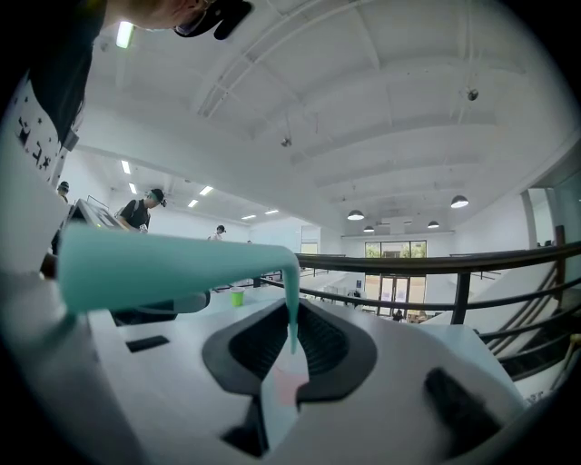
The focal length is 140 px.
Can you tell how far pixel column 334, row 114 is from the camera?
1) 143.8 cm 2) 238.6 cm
2
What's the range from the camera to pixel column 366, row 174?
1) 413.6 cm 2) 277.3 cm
1
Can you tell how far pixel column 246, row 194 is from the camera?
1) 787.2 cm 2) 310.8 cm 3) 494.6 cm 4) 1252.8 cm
2
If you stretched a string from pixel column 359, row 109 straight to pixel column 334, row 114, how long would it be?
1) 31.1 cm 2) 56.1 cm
2
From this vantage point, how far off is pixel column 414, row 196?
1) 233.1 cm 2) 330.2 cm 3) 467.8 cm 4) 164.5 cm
3
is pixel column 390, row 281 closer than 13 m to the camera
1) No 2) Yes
2
